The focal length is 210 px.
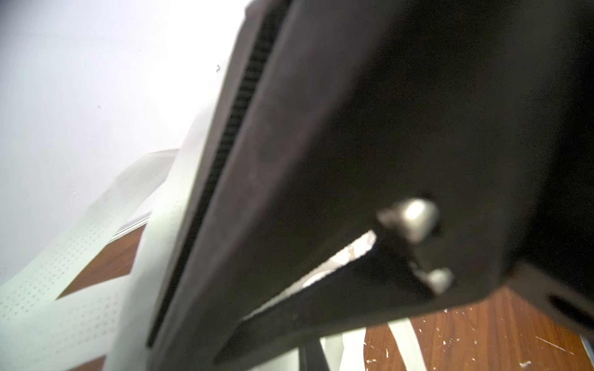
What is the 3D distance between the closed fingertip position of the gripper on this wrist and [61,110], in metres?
0.429

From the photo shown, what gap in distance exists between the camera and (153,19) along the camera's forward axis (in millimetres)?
350

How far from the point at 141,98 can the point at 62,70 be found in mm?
96

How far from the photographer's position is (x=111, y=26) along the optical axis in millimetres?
313

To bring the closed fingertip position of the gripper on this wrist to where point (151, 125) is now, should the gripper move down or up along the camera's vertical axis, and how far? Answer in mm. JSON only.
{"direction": "up", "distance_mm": 179}

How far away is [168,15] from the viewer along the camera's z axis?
1.193ft

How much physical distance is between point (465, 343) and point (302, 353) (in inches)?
12.36

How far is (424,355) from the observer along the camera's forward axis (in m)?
0.252

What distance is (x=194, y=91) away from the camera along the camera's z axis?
1.463 ft

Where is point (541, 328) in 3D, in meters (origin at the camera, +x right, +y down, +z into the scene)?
(0.335, 0.169, 0.282)

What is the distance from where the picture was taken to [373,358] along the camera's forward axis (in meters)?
0.247

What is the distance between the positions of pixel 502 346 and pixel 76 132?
660 mm

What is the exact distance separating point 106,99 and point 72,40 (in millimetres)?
74

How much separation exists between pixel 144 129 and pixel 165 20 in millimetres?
180

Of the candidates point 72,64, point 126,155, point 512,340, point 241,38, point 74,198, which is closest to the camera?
point 241,38

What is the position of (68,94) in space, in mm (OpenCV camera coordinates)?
(-329, -138, 299)

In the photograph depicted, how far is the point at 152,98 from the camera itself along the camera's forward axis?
0.387 metres

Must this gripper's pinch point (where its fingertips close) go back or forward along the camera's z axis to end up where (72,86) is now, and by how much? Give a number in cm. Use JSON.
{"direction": "forward", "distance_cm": 20.6}

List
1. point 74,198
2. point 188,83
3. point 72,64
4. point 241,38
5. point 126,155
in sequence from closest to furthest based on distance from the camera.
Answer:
1. point 241,38
2. point 72,64
3. point 74,198
4. point 126,155
5. point 188,83

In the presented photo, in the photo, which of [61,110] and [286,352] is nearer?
[286,352]

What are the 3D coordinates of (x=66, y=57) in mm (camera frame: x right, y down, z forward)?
(-319, -180, 288)

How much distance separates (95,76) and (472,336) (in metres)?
0.638

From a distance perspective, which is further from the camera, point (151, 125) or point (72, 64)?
point (151, 125)

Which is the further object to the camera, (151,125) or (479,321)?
(151,125)

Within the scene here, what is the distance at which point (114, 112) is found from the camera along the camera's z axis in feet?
1.140

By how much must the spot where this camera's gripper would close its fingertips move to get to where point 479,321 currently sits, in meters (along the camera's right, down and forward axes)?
(0.252, 0.111, 0.190)

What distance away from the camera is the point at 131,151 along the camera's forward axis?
385 millimetres
